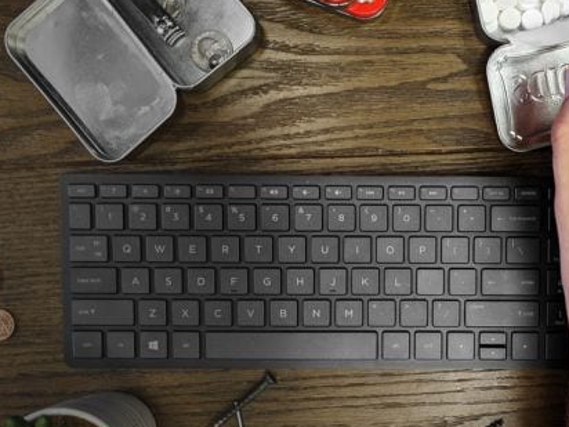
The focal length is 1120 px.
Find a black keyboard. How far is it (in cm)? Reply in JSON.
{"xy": [310, 272], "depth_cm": 63.3}
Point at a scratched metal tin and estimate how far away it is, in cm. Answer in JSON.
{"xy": [126, 39], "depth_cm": 63.7}
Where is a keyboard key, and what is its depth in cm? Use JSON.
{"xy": [293, 346], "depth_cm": 63.4}
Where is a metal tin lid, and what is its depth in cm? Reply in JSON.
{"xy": [91, 68], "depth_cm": 63.6}
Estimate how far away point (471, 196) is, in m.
0.630
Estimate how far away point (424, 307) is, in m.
0.632
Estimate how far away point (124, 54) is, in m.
0.637
